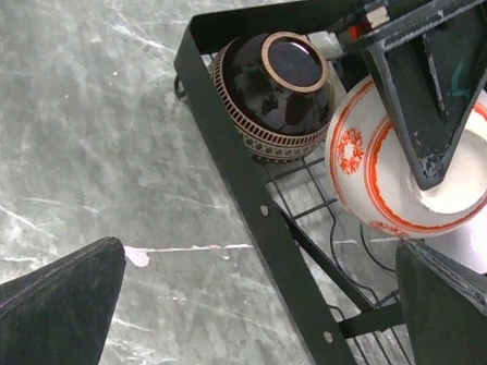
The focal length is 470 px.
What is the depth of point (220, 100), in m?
0.341
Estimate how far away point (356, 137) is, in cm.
27.2
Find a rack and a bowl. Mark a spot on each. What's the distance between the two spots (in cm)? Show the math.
Rack: pixel (356, 301), depth: about 29.3 cm
Bowl: pixel (270, 69), depth: about 33.9 cm
Gap across the image: about 16.5 cm
Depth gap = 33.9 - 29.3 = 4.6 cm
Straight-line distance = sqrt(gap across the image^2 + depth gap^2) = sqrt(16.5^2 + 4.6^2) = 17.1 cm
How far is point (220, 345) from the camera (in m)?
0.337
